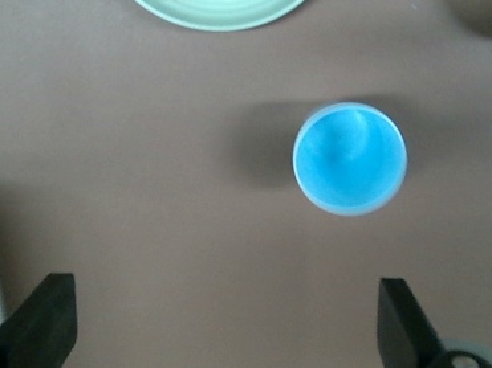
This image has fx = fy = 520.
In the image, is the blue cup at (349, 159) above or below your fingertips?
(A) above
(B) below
A
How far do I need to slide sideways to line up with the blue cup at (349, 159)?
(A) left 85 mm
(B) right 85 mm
B
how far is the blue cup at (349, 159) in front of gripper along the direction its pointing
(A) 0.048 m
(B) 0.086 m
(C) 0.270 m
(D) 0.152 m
C
